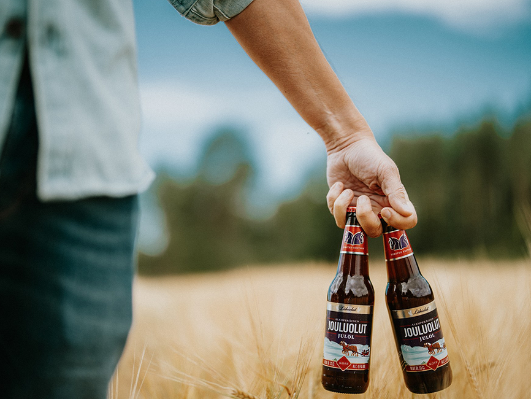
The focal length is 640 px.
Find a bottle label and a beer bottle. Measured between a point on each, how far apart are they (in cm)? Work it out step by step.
Bottle label: pixel (420, 338), depth ≈ 78.5 cm
Beer bottle: pixel (349, 315), depth ≈ 78.8 cm
Gap in the image plane ≈ 9.0 cm
Depth gap = 78.8 − 78.5 = 0.3 cm
Total distance = √(gap in the image plane² + depth gap²) = √(9.0² + 0.3²) = 9.0 cm
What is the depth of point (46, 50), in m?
0.496
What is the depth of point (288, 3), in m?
0.753
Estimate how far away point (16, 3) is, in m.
0.496
